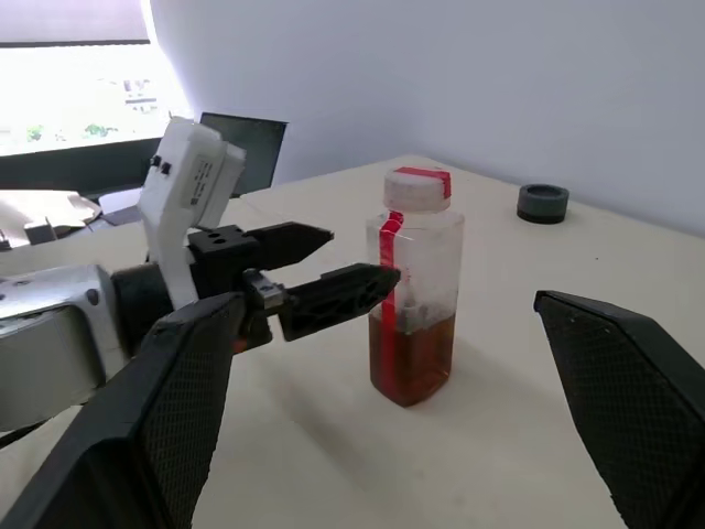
Could you estimate how far the surface at [88, 274] is from the camera? Give it in metres. Reply in plain English.
About 0.192 meters.
Tell me which of the surface at [28, 327] and the surface at [208, 302] sits nearer to the lens. Reply in plain English.
Closer: the surface at [208, 302]
From the camera's viewpoint, is the surface at [313, 373] closer in than the surface at [193, 413]?
No.
Find the distance between the surface at [88, 274] and the surface at [208, 302]. Give it in metres. Reply in plain English.
approx 0.131 meters
Looking at this photo, is the surface at [172, 319] farther from the camera than the surface at [426, 311]?
No.
